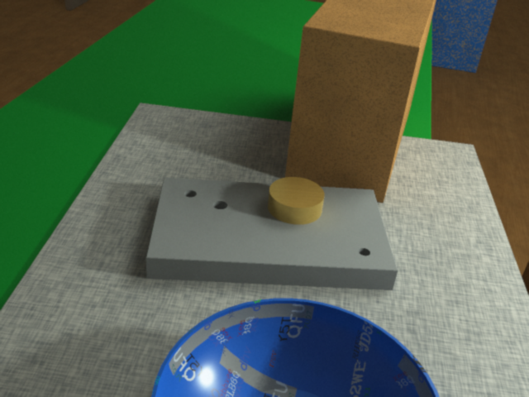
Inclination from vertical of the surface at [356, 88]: 0 degrees
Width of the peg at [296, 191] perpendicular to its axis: 5.2 centimetres
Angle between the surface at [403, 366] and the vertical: 22 degrees
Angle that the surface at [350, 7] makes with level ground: 0 degrees
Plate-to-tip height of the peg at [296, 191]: 1.9 centimetres
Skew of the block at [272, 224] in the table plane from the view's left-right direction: 1 degree
